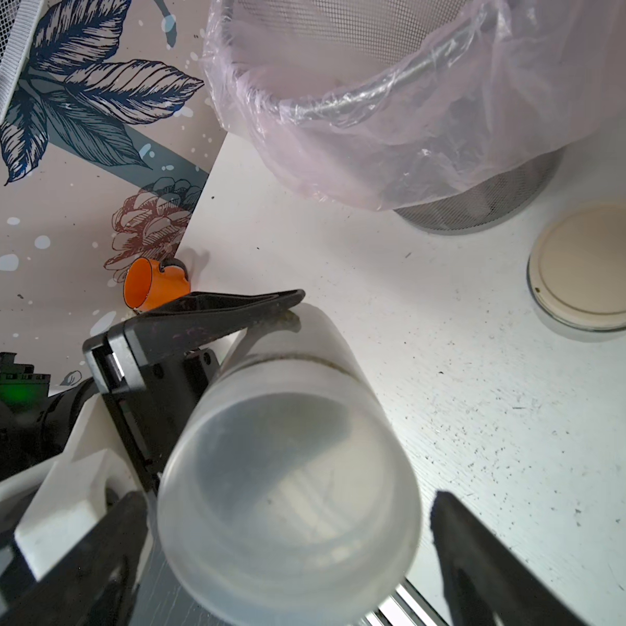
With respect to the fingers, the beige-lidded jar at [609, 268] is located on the right.
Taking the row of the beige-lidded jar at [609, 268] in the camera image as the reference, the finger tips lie below it.
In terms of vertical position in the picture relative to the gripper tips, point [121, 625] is further down.
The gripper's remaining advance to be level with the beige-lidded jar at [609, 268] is 0.15 m.
